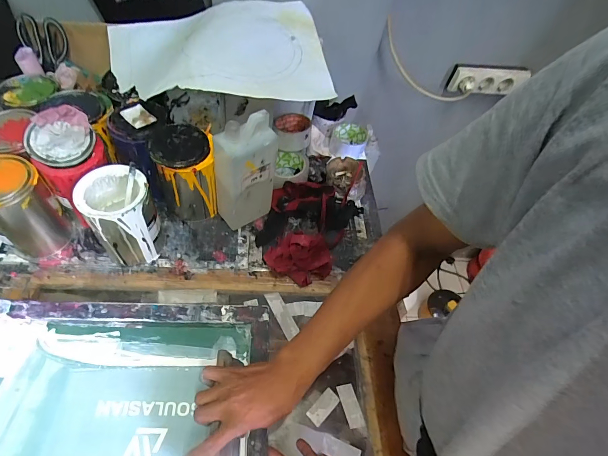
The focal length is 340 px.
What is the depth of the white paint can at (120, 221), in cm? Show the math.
Edges: (123, 164), (124, 265)
Actual size ~ 17.5 cm
Size in the image = sqrt((124 - 123)**2 + (265 - 164)**2) = 101 px
Depth = focal length * actual size / size in the image = 340 * 17.5 / 101 = 58.9 cm
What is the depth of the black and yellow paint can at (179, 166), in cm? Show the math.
Edges: (180, 123), (188, 221)
Actual size ~ 18.5 cm
Size in the image = sqrt((188 - 180)**2 + (221 - 123)**2) = 98 px
Depth = focal length * actual size / size in the image = 340 * 18.5 / 98 = 64.2 cm
